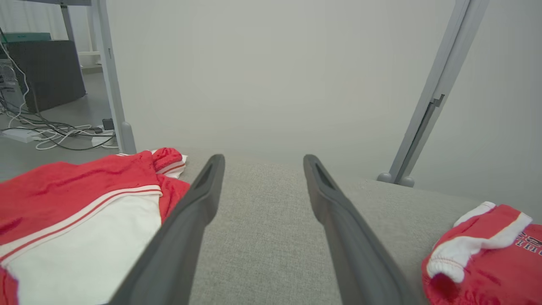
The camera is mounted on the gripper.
What's the distance to the spot at pixel [460, 29] from the camera position in mm?
=> 477 mm.
How far into the scene is the spot at pixel [233, 275], counting from the camera in mm?
=> 195 mm.
For this image, determine the depth of the spot at pixel [140, 88]. In mm, please.
=> 725 mm.
Depth estimate for the spot at pixel [458, 50], please. In mm, please.
=> 492 mm.
Estimate the distance from the camera to the spot at pixel [87, 209]. In mm, please.
=> 218 mm.
Between the spot at pixel [233, 275] and the spot at pixel [344, 66], what's the distance in mm?
=> 555 mm.
